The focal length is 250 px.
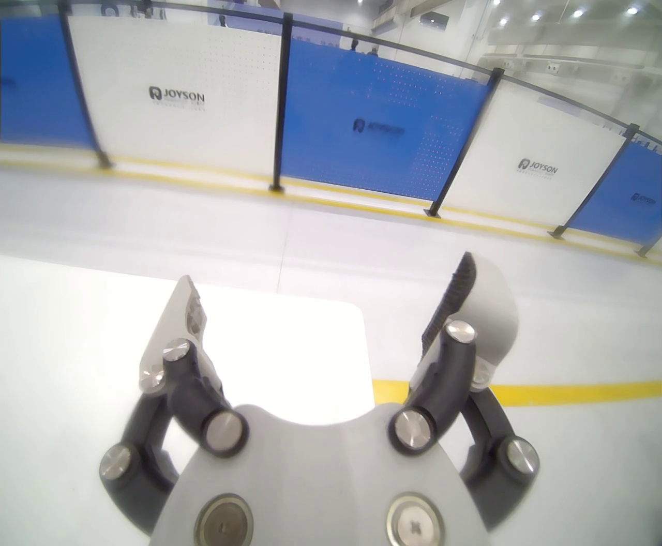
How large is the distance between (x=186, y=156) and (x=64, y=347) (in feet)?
6.974

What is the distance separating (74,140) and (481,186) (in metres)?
3.521

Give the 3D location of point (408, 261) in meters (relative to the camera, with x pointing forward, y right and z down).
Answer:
(1.678, 0.550, -0.024)

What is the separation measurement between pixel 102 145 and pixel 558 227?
4.358 m

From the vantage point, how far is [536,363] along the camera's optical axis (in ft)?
4.112

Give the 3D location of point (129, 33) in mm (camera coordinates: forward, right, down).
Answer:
(1469, -1301, -1532)

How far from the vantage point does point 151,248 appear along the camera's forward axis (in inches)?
55.47

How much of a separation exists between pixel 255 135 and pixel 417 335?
182.2 cm

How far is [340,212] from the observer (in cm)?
200.3

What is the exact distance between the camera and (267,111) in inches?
70.89

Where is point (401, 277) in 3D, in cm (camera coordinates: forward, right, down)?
(155.3, 46.6, 7.5)

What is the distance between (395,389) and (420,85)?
1.943 metres

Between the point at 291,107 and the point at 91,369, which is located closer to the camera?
the point at 91,369

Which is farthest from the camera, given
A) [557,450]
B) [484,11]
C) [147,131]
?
[147,131]

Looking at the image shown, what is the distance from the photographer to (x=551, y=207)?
2334 mm

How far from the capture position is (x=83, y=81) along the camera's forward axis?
1.630 metres

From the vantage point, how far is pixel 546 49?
63.85 inches

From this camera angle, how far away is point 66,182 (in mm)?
1751

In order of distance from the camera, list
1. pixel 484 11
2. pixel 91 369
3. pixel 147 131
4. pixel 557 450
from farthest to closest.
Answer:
pixel 147 131, pixel 484 11, pixel 557 450, pixel 91 369

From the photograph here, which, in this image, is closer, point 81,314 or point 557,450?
point 81,314

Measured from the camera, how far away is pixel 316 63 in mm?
1611

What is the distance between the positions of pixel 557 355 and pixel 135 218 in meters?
2.663

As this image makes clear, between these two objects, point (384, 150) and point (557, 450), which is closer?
point (557, 450)
